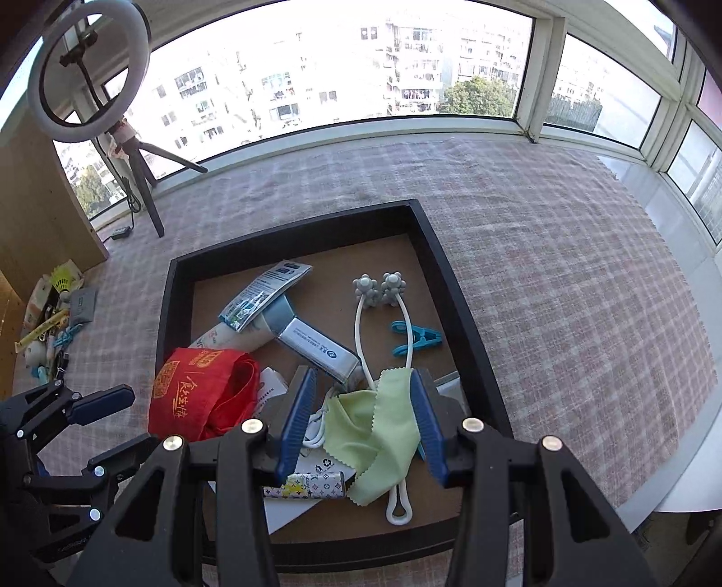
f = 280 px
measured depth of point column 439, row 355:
265mm
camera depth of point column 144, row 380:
265mm
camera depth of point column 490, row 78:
392mm
